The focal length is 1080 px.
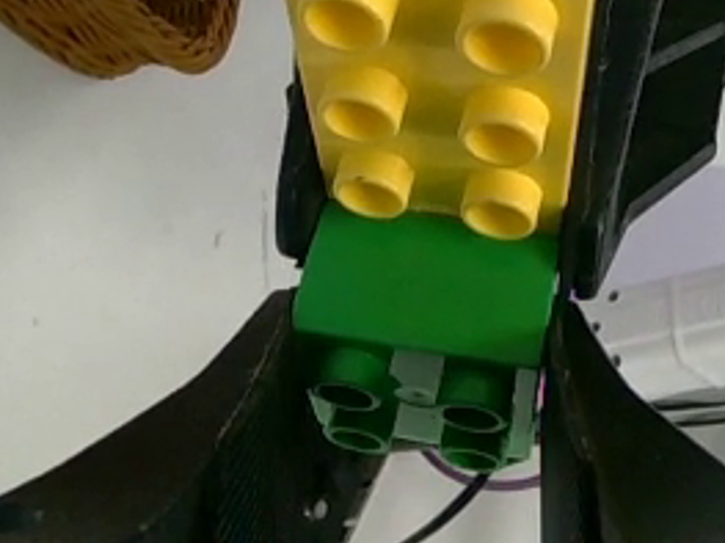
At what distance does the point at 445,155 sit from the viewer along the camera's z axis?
4.78 inches

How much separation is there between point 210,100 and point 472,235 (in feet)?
1.545

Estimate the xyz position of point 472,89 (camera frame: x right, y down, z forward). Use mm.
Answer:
(12, -19, 111)

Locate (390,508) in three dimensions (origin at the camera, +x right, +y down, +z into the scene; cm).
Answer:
(0.2, 1.8, 8.5)

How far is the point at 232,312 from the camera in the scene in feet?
1.889

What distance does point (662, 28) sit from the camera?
0.171 metres

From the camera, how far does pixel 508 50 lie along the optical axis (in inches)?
4.07

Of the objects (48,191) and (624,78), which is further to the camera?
(48,191)

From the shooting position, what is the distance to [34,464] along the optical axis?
44.5 centimetres

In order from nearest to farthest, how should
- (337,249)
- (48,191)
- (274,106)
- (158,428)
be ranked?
1. (158,428)
2. (337,249)
3. (48,191)
4. (274,106)

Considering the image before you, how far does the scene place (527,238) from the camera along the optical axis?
12.9cm

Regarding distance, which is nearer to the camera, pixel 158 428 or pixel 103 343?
pixel 158 428

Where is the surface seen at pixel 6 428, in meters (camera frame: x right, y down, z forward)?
(-0.135, 0.060, 0.436)

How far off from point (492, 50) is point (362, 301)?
0.124ft

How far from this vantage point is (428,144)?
0.120 meters

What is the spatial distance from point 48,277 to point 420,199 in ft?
1.185

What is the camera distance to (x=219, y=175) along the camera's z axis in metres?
0.583

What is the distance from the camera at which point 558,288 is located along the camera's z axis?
0.434 feet

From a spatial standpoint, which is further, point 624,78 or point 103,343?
point 103,343

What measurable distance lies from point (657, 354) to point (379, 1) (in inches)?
17.90

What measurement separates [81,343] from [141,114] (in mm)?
121

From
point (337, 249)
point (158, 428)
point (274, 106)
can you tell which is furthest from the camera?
point (274, 106)

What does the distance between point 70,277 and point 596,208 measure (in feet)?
1.229
